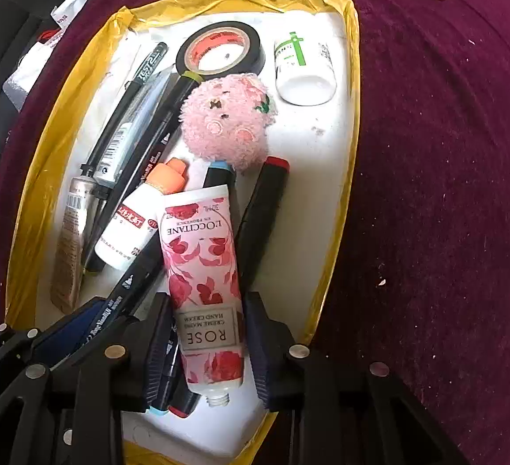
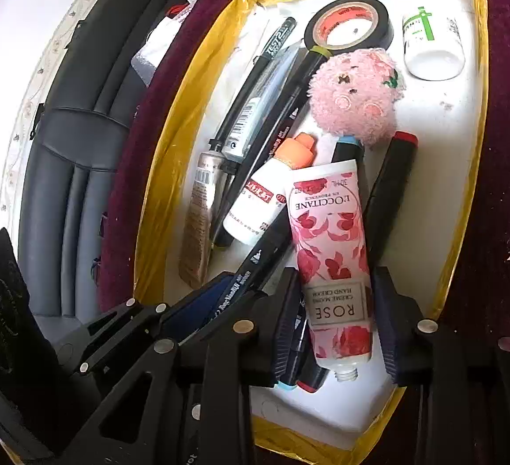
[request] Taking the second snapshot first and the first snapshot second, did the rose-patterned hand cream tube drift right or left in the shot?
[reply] Left
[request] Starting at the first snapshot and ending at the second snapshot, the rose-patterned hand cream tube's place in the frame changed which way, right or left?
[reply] Right
